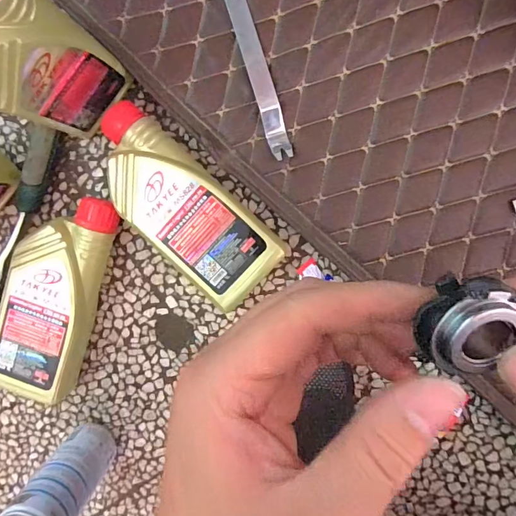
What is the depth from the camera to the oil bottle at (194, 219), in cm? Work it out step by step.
Edge pixels: (101, 119), (265, 277)
Real span parallel to the image plane ≈ 24.9 cm
Apparent span = √((265 − 101)² + (277 − 119)²) = 228 px
Focal length ≈ 410 px
Depth = focal length × real span ÷ apparent span = 410 × 24.9 ÷ 228 = 44.8 cm
